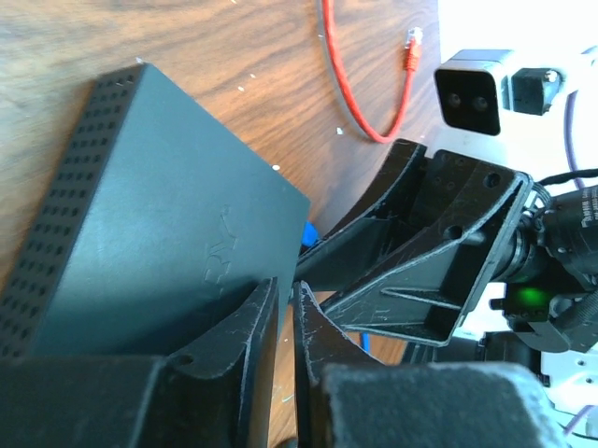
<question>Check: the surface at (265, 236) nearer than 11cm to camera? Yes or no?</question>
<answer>no</answer>
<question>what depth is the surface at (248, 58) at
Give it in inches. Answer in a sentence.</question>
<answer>The camera is separated from the surface at (248, 58) by 6.7in.</answer>
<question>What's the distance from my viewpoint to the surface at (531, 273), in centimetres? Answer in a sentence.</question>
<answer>Along the camera's viewing axis, the surface at (531, 273) is 25.7cm out.</answer>
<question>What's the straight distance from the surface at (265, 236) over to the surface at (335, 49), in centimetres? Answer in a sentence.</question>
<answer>Between the surface at (265, 236) and the surface at (335, 49), the distance is 14.6cm.</answer>
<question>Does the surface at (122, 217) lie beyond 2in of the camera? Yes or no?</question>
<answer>yes</answer>
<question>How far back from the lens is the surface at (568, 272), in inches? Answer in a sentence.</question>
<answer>Relative to the camera, the surface at (568, 272) sits at a depth of 9.3in.</answer>
